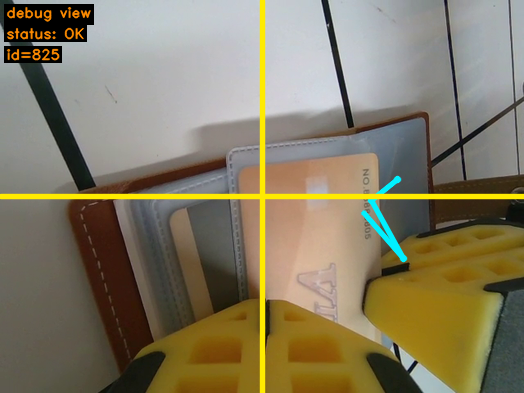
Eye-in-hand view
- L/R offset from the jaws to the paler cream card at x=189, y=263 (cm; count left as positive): +2.0
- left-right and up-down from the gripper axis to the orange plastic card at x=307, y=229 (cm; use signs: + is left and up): -1.3, +1.8
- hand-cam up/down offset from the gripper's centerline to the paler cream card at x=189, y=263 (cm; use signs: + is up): +1.8
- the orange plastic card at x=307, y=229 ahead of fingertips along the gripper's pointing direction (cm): 1.8
